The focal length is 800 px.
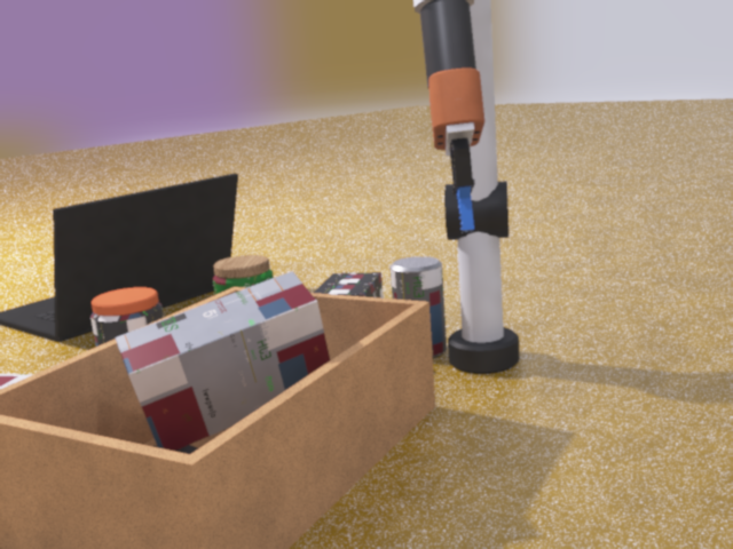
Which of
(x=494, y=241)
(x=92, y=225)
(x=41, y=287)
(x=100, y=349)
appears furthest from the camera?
(x=41, y=287)

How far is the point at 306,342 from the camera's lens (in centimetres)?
74.6

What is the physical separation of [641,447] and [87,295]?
83.7 cm

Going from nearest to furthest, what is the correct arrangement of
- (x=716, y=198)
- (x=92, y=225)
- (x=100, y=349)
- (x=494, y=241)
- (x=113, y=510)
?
(x=113, y=510)
(x=100, y=349)
(x=494, y=241)
(x=92, y=225)
(x=716, y=198)

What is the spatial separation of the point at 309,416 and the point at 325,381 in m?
0.035

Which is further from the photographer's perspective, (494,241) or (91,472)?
(494,241)

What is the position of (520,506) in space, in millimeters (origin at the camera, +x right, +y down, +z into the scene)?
(129, 194, 674)

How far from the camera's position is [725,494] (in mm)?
666

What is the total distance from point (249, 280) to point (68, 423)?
0.377 m

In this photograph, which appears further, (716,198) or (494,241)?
(716,198)

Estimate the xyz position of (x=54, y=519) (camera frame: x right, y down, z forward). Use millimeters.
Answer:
(-243, 191, 626)

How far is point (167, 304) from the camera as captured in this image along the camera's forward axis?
1360 mm

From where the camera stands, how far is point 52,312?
4.379 feet

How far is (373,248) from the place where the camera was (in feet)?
5.475

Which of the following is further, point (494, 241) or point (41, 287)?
point (41, 287)

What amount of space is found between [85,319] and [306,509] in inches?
27.65

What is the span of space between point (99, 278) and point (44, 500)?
643mm

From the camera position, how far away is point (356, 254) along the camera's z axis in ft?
5.349

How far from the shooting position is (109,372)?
79.5 centimetres

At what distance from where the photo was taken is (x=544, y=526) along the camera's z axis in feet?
2.107

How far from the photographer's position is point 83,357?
0.766 meters

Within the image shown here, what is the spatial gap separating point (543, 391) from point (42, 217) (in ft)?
6.471

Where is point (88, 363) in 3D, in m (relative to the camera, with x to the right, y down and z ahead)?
(-0.266, 0.085, 0.772)
